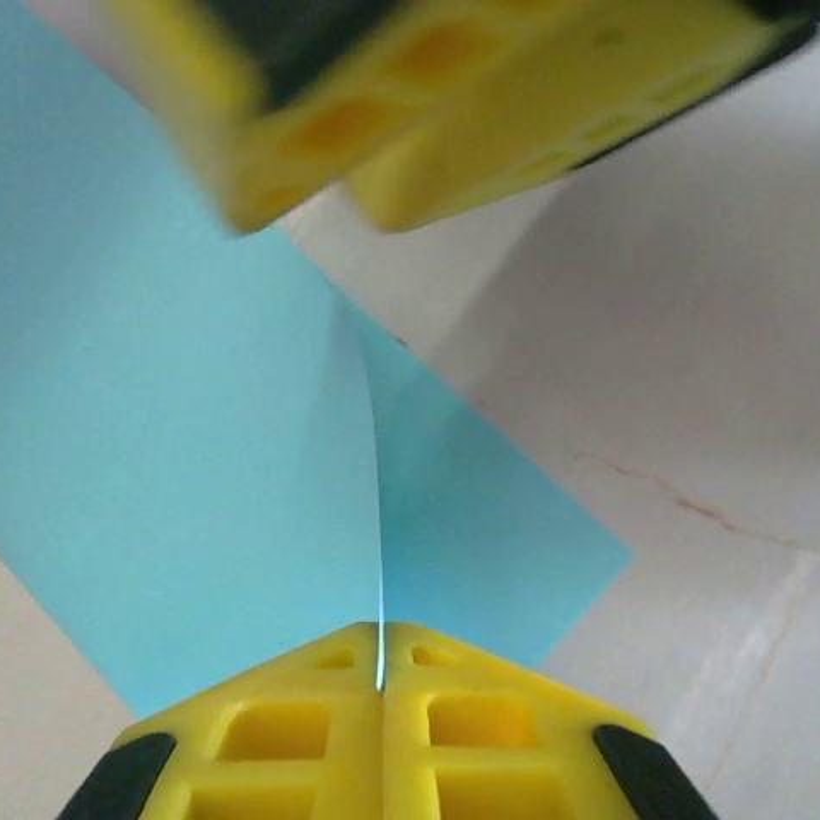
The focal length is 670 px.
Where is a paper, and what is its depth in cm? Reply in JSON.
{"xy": [130, 385], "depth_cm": 16.1}
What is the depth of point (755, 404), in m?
0.153
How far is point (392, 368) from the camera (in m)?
0.159
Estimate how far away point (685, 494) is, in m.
0.149
